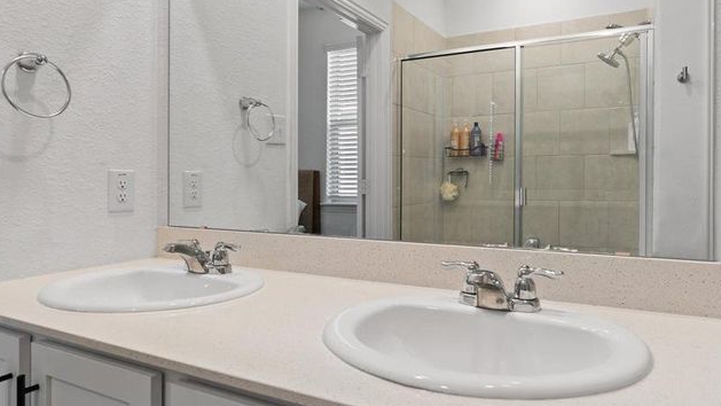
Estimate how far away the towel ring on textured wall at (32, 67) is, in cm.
120.2
